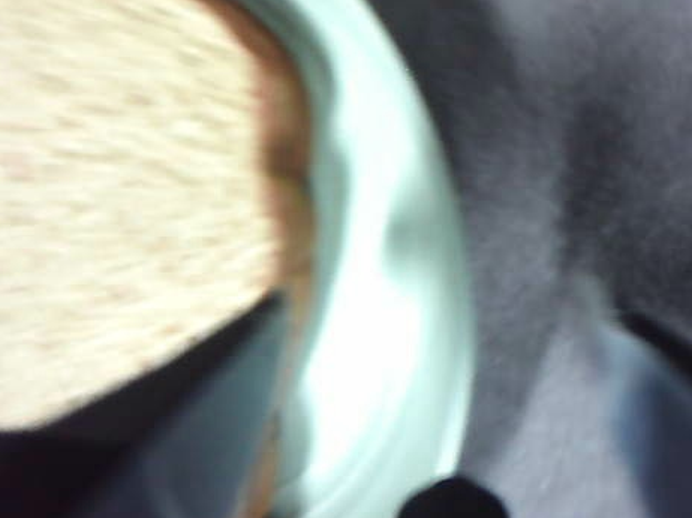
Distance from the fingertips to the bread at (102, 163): 0.085 meters.
